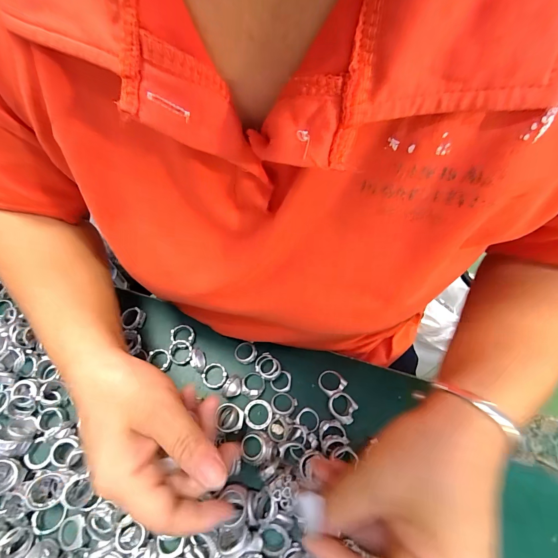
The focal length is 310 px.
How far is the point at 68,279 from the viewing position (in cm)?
22.1

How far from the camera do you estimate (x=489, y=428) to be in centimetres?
15.3

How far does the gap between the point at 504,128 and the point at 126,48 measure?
0.15 m

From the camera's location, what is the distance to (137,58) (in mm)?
123

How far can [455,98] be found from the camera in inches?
4.66

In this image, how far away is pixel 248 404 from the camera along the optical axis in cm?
27.6

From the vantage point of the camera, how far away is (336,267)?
0.18 metres

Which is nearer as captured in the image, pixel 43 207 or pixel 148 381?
pixel 148 381

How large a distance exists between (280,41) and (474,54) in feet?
0.23

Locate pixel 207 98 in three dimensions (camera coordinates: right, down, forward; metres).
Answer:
(-0.030, -0.075, 0.132)

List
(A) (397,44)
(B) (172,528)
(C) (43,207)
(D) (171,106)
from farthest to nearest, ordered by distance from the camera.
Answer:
(C) (43,207) → (B) (172,528) → (D) (171,106) → (A) (397,44)

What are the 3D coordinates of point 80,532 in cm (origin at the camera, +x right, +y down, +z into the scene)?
(-15.5, 19.8, 22.4)

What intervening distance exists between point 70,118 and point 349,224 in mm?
152

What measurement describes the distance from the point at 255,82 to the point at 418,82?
0.07 meters

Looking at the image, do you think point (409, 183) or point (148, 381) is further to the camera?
point (148, 381)

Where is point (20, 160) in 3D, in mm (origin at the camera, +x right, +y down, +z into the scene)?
(-175, -79, 207)

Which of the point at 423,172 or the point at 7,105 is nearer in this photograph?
the point at 423,172

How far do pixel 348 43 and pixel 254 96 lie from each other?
0.05 meters

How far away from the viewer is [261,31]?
0.13 metres

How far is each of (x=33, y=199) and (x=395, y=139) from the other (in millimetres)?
255

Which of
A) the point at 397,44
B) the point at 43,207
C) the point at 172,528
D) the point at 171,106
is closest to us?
the point at 397,44

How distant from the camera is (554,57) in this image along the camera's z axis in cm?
10.6

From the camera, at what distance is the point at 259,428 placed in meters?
0.27
